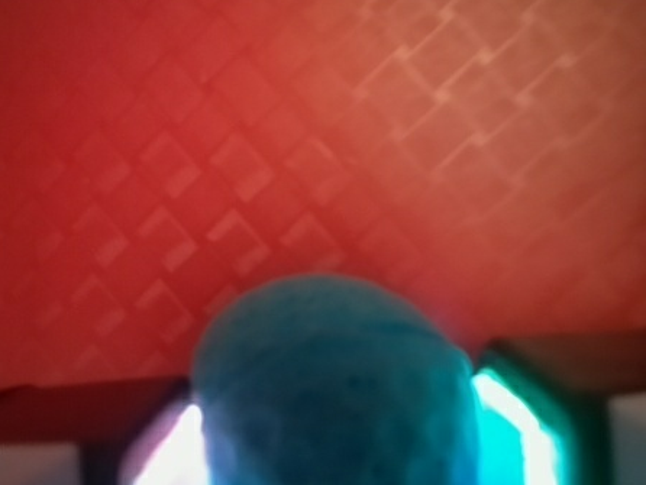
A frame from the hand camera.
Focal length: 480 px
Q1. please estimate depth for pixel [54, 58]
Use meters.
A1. 0.08

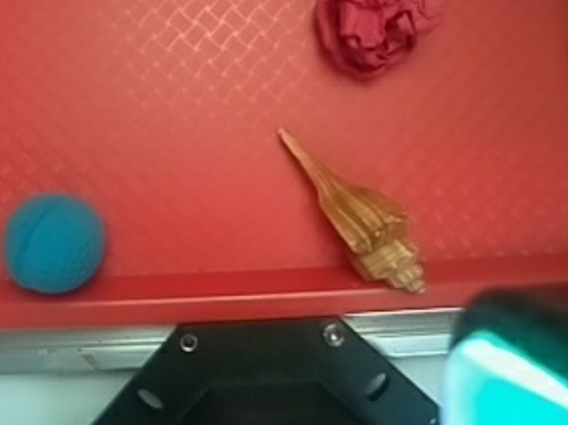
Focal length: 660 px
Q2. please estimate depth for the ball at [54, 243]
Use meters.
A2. 0.25

